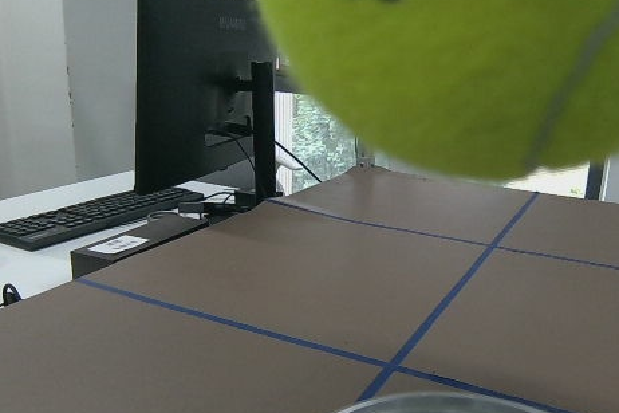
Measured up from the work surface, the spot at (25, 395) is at 0 cm.
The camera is 29 cm above the work surface.
